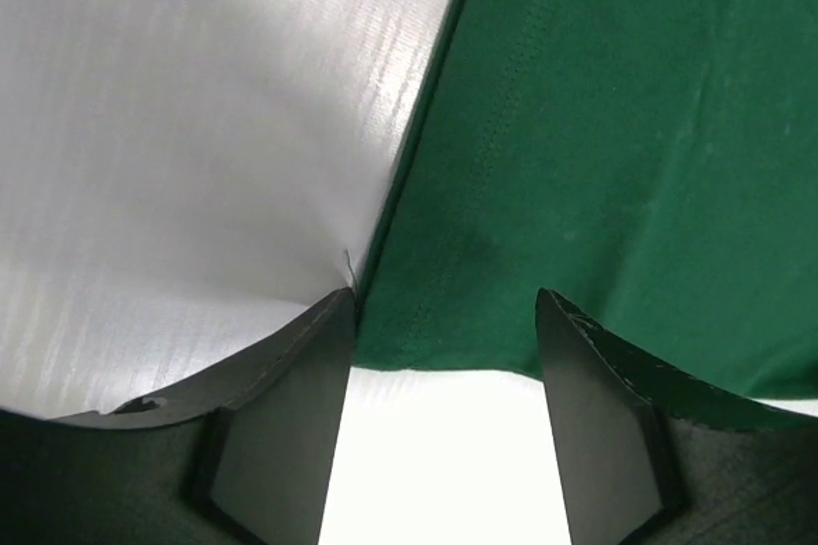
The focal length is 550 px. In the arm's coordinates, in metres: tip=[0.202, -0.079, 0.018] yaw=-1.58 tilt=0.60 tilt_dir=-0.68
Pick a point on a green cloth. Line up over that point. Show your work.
Green cloth: at (655, 144)
Spot straight below the gripper: (431, 284)
Error right in the picture ≈ 0.074 m
Error up in the picture ≈ 0.034 m
Picture right, in the arm's axes = (cos(yaw), sin(yaw)) = (cos(-1.58), sin(-1.58)) = (-0.009, -1.000)
Picture up, in the arm's axes = (-sin(yaw), cos(yaw)) = (1.000, -0.009)
Move = error right * picture right + error up * picture up = 0.074 * (-0.009, -1.000) + 0.034 * (1.000, -0.009) = (0.033, -0.074) m
Target = tip + move = (0.202, -0.079) + (0.033, -0.074) = (0.235, -0.153) m
Length of the move = sqrt(0.033^2 + (-0.074)^2) = 0.081 m
Already lined up (within 0.02 m)? 0.081 >= 0.02, so no
